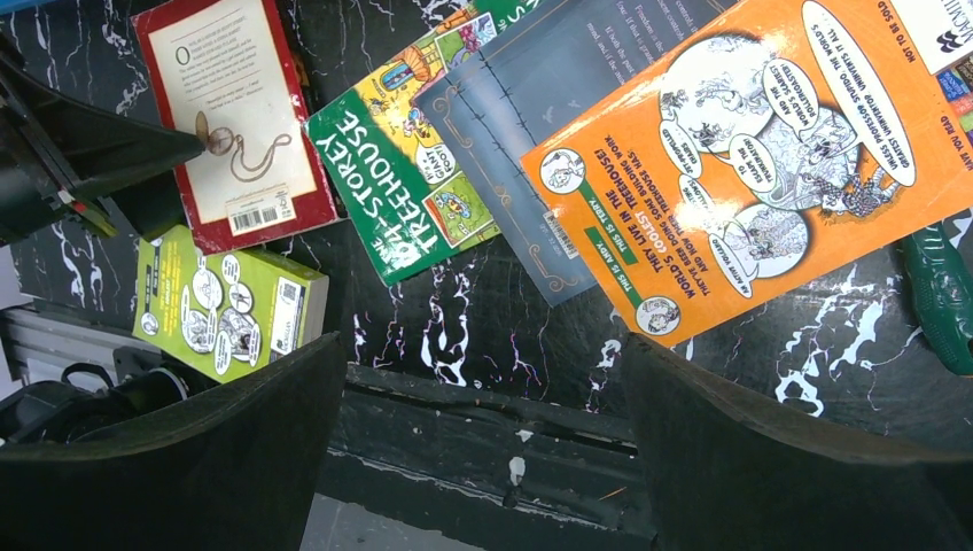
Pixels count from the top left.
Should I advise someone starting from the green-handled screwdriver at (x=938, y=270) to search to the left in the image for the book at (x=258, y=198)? yes
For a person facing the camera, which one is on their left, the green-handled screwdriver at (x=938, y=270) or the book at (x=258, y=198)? the green-handled screwdriver
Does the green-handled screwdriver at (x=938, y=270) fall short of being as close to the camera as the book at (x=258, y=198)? no
